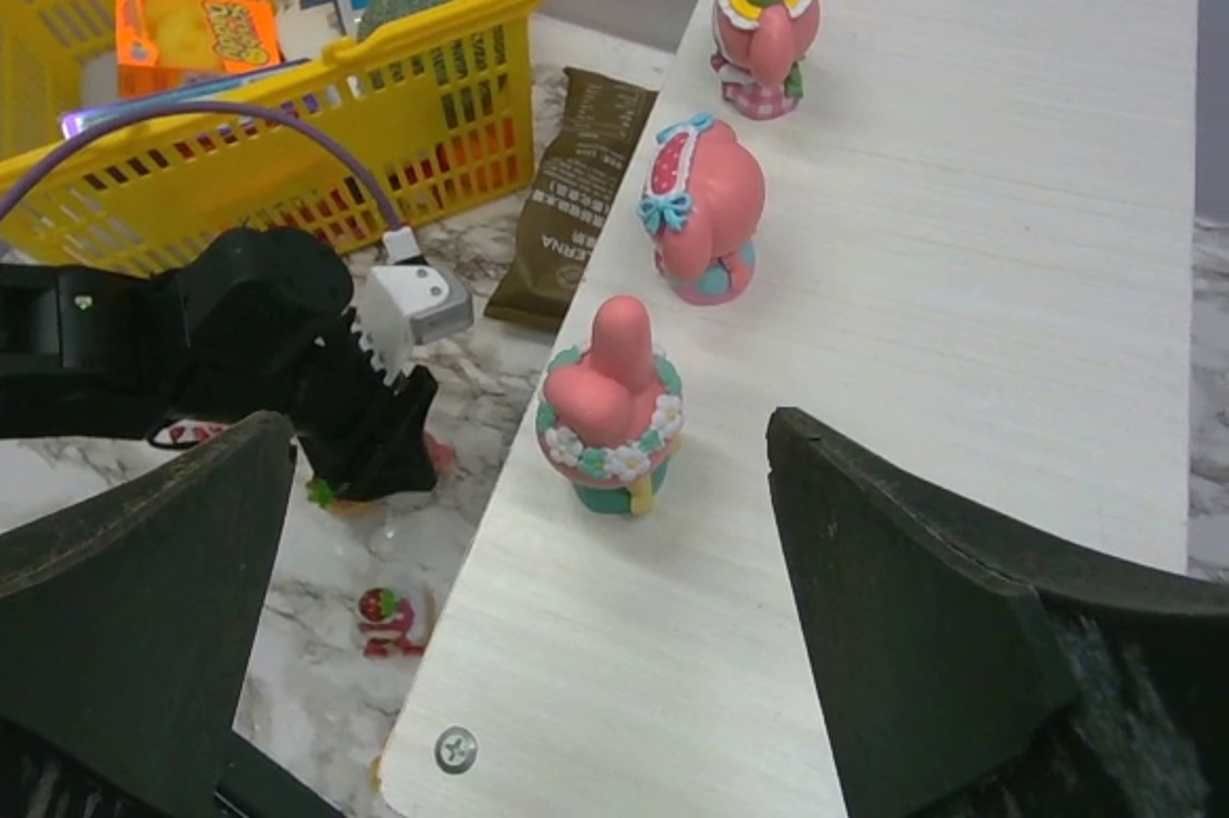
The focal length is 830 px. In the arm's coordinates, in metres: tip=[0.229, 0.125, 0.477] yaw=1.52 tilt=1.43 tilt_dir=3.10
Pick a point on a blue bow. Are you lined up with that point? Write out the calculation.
Blue bow: at (660, 211)
Spot straight below the gripper: (584, 590)
Offset right in the image ≈ 0.031 m
Offset up in the image ≈ 0.100 m
Image right, in the arm's axes = (cos(yaw), sin(yaw)) = (cos(1.52), sin(1.52)) = (0.051, 0.999)
Image up, in the arm's axes = (-sin(yaw), cos(yaw)) = (-0.999, 0.051)
Move = offset right * image right + offset up * image up = 0.031 * (0.051, 0.999) + 0.100 * (-0.999, 0.051) = (-0.098, 0.036) m
Target = tip + move = (0.229, 0.125) + (-0.098, 0.036) = (0.131, 0.161) m
Distance to move = sqrt((-0.098)^2 + 0.036^2) = 0.104 m
Lined up (within 0.02 m)? 0.104 >= 0.02, so no
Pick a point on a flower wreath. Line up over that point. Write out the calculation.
Flower wreath: at (622, 464)
Spot straight below the gripper: (584, 590)
Offset right in the image ≈ 0.015 m
Offset up in the image ≈ 0.020 m
Image right, in the arm's axes = (cos(yaw), sin(yaw)) = (cos(1.52), sin(1.52)) = (0.051, 0.999)
Image up, in the arm's axes = (-sin(yaw), cos(yaw)) = (-0.999, 0.051)
Move = offset right * image right + offset up * image up = 0.015 * (0.051, 0.999) + 0.020 * (-0.999, 0.051) = (-0.019, 0.016) m
Target = tip + move = (0.229, 0.125) + (-0.019, 0.016) = (0.210, 0.141) m
Distance to move = sqrt((-0.019)^2 + 0.016^2) = 0.025 m
Lined up to begin with (within 0.02 m)? 0.025 >= 0.02, so no
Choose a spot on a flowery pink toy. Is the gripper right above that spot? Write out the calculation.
Flowery pink toy: at (703, 205)
Spot straight below the gripper: (584, 590)
Offset right in the image ≈ 0.044 m
Offset up in the image ≈ 0.099 m
Image right, in the arm's axes = (cos(yaw), sin(yaw)) = (cos(1.52), sin(1.52)) = (0.051, 0.999)
Image up, in the arm's axes = (-sin(yaw), cos(yaw)) = (-0.999, 0.051)
Move = offset right * image right + offset up * image up = 0.044 * (0.051, 0.999) + 0.099 * (-0.999, 0.051) = (-0.097, 0.049) m
Target = tip + move = (0.229, 0.125) + (-0.097, 0.049) = (0.132, 0.174) m
Distance to move = sqrt((-0.097)^2 + 0.049^2) = 0.109 m
Lined up (within 0.02 m)? 0.109 >= 0.02, so no
